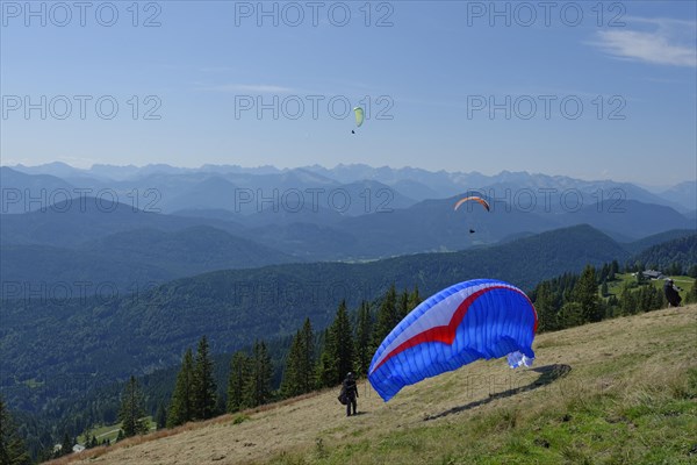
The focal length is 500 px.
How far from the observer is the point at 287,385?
239 ft

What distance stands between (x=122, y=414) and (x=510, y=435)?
80502 millimetres

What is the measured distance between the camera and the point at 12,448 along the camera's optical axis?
59.9 metres

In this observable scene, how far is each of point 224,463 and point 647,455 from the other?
16294 millimetres

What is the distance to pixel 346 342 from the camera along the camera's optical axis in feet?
224

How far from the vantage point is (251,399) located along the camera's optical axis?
69750 mm

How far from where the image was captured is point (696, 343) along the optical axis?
2067 cm

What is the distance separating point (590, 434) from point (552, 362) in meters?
13.1

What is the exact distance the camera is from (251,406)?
2699 inches

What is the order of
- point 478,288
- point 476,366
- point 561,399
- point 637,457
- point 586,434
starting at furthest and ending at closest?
point 476,366
point 478,288
point 561,399
point 586,434
point 637,457

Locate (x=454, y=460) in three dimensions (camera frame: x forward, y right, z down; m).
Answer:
(12.70, 2.68, 5.76)

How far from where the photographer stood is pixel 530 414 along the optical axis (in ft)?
46.2

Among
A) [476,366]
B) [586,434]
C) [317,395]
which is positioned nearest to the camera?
[586,434]

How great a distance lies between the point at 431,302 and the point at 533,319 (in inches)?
210

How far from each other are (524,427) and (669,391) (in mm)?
3889

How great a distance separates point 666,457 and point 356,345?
66.0 meters

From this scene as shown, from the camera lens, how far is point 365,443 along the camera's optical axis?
17469 mm

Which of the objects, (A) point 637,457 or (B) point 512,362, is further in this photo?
(B) point 512,362

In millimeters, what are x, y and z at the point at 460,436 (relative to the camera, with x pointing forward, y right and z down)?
(14906, 3324, 6045)

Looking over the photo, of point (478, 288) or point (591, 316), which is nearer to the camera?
point (478, 288)

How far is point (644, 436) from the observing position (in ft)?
35.8

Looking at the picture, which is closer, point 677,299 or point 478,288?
point 478,288

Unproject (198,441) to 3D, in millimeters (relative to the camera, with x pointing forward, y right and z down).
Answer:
(27953, -8365, 11594)
